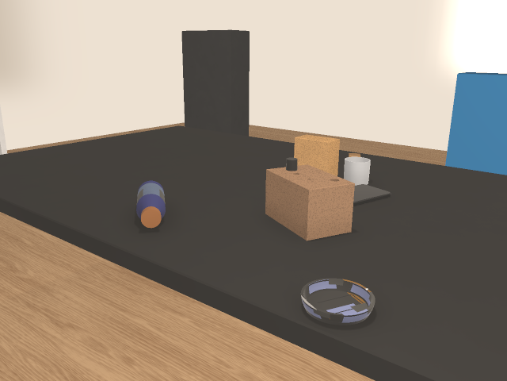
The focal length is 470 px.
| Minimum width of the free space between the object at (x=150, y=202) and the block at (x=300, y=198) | 16.7 centimeters |
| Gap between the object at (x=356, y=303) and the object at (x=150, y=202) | 27.4 centimeters |
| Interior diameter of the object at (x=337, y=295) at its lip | 7.3 centimeters |
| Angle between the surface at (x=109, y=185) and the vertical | 90° |
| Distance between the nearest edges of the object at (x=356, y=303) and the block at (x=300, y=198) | 14.4 centimeters |
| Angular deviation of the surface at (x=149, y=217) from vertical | 0° |
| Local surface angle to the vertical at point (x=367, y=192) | 90° |
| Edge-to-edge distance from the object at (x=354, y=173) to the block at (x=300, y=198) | 18.0 centimeters |
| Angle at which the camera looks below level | 17° |
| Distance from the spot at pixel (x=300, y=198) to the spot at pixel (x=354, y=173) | 30.9 centimeters |
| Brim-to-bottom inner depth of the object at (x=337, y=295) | 1.2 centimeters |
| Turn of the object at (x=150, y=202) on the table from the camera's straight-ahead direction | 12° |
